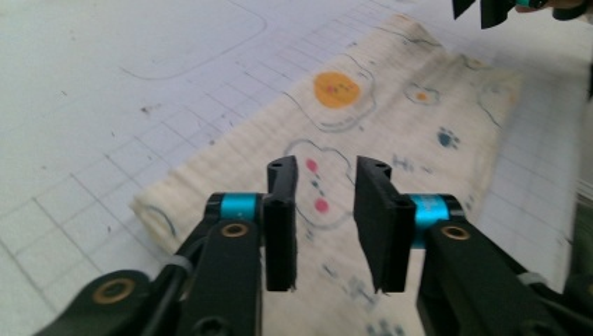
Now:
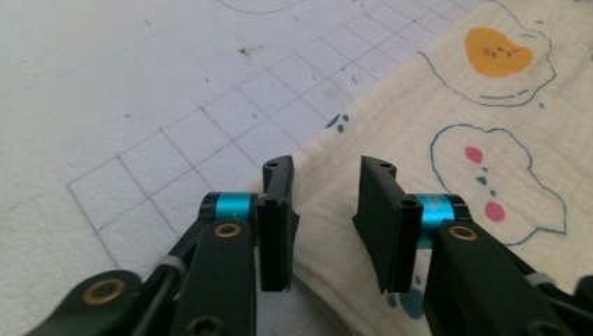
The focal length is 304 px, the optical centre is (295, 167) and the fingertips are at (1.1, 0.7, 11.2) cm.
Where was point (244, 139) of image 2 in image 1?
[140, 176]
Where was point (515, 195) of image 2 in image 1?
[337, 194]
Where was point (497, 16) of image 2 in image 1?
[342, 61]
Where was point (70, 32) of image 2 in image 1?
out of view
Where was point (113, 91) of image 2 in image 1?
[32, 149]
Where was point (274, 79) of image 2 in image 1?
[168, 128]
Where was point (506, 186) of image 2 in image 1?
[332, 188]
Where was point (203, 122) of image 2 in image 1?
[108, 166]
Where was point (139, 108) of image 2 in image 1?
[53, 160]
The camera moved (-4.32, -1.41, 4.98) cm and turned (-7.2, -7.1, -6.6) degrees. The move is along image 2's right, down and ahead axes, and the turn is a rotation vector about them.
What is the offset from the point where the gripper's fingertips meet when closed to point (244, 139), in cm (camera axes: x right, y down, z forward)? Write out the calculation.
In image 1: (140, 176)
Lens distortion: small
With the camera's turn undone = (140, 176) rotated by (7.2, 7.1, 6.6) degrees = (186, 123)
Disparity in x = 186 - 244 = -58 px
Pixels from centre = 186 - 295 = -109 px
Depth = (focal length * move right - pixels from centre * move ahead) / disparity = (304 * (-4.32) - (-109) * 4.98) / (-58) = (-1313.28 - (-542.82)) / (-58) = -770.46 / (-58) = 13.3 cm
Right of the camera = (x - centre x) * depth / focal length = (244 - 295) * 13.3 / 304 = -2.2 cm
Down from the camera = (y - centre y) * depth / focal length = (139 - 167) * 13.3 / 304 = -1.2 cm
Offset = (right, down, depth) - fingertips = (-2.2, -1.2, 13.3) - (1.1, 0.7, 11.2) = (-3.3, -1.9, 2.1) cm
Would the fingertips close on that exact spot? no
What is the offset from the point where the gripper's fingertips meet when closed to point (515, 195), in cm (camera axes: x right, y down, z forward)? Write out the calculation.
In image 1: (337, 194)
Lens distortion: small
With the camera's turn undone = (337, 194) rotated by (7.2, 7.1, 6.6) degrees = (375, 163)
Disparity in x = 375 - 515 = -140 px
Pixels from centre = 375 - 295 = 80 px
Depth = (focal length * move right - pixels from centre * move ahead) / disparity = (304 * (-4.32) - 80 * 4.98) / (-140) = (-1313.28 - 398.4) / (-140) = -1711.68 / (-140) = 12.2 cm
Right of the camera = (x - centre x) * depth / focal length = (515 - 295) * 12.2 / 304 = 8.8 cm
Down from the camera = (y - centre y) * depth / focal length = (195 - 167) * 12.2 / 304 = 1.1 cm
Offset = (right, down, depth) - fingertips = (8.8, 1.1, 12.2) - (1.1, 0.7, 11.2) = (7.7, 0.4, 1.0) cm
Would the fingertips close on that exact spot? no
